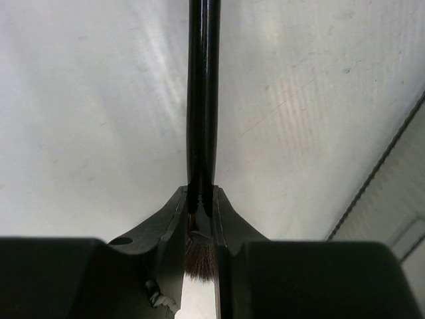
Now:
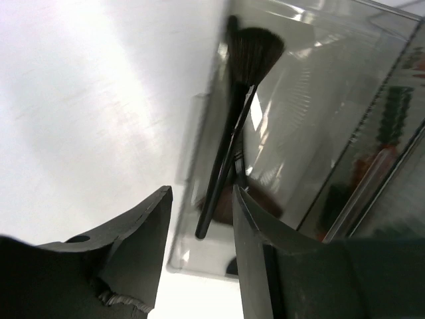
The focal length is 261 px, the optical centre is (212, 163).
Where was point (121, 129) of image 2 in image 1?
hidden
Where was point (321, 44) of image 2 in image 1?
out of view
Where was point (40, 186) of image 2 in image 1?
hidden
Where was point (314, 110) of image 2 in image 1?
out of view
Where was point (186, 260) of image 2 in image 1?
out of view
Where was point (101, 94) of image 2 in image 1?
hidden
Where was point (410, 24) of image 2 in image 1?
out of view
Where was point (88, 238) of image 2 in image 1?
on the gripper
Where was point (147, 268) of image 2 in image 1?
on the gripper
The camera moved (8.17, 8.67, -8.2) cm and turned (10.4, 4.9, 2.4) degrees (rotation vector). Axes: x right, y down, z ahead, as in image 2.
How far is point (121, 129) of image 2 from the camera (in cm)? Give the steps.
Match in image 1: hidden, so can't triangulate
Depth ≈ 24.7 cm
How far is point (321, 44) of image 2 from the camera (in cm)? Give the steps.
Match in image 1: out of view, so can't triangulate
Depth ≈ 22.5 cm
